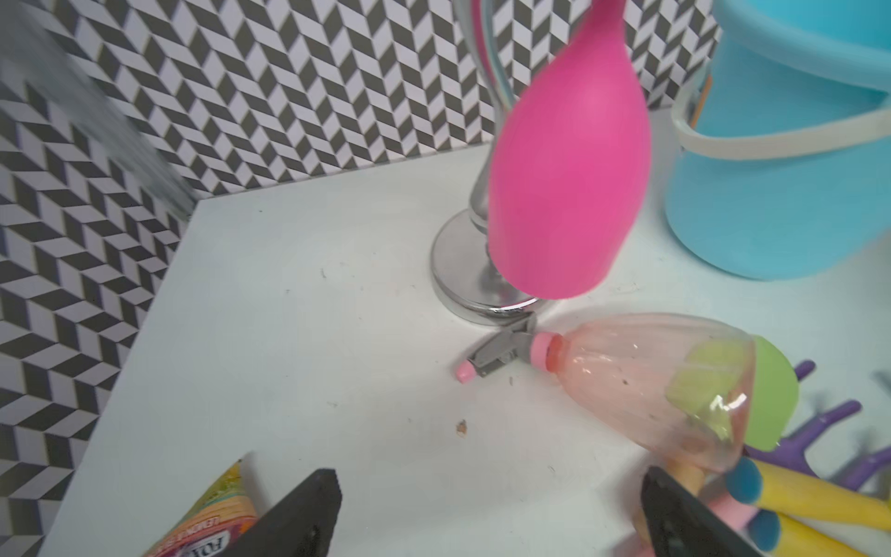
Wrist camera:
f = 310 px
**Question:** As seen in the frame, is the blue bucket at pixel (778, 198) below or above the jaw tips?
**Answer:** In the frame, the blue bucket at pixel (778, 198) is above the jaw tips.

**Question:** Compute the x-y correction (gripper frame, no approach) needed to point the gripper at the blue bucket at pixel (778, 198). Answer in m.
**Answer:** You'd move 0.234 m right and 0.042 m up.

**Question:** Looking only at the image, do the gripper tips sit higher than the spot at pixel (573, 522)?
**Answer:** Yes.

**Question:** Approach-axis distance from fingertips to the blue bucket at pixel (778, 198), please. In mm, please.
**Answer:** Looks like 174 mm.

